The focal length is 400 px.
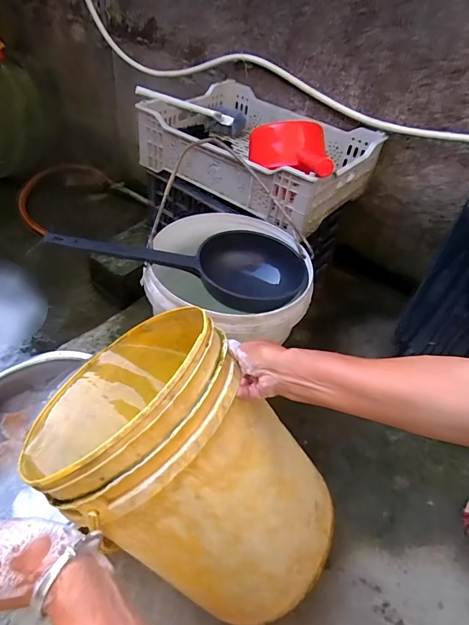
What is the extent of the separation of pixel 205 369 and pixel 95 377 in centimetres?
26.5

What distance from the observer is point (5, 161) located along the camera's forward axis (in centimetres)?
158.9

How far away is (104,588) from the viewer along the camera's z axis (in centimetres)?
27.0

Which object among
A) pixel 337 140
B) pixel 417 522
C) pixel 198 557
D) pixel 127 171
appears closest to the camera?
pixel 198 557

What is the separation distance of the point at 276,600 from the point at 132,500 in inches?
10.48

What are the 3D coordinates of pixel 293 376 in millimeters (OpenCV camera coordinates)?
(63, 68, 436)

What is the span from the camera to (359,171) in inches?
39.57

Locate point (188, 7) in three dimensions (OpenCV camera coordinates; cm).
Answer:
(-14.5, -95.9, 120.7)

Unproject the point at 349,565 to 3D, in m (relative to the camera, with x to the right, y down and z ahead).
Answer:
(0.205, 0.450, 0.746)

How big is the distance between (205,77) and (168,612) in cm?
135.3

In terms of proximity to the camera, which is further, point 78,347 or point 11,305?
point 11,305

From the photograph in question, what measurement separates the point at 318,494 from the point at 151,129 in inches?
35.06

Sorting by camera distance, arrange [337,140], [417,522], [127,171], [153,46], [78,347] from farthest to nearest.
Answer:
[127,171] → [153,46] → [337,140] → [78,347] → [417,522]

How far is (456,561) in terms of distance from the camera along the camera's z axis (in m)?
0.78

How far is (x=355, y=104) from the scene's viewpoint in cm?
105.0

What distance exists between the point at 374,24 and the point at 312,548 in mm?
1087

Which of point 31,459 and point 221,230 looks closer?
point 31,459

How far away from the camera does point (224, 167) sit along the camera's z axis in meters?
0.93

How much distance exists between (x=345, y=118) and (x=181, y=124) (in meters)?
0.45

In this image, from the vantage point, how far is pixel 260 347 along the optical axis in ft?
1.54

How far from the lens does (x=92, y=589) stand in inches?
10.46

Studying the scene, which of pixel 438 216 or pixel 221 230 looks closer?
pixel 221 230

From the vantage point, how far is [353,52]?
3.227 feet
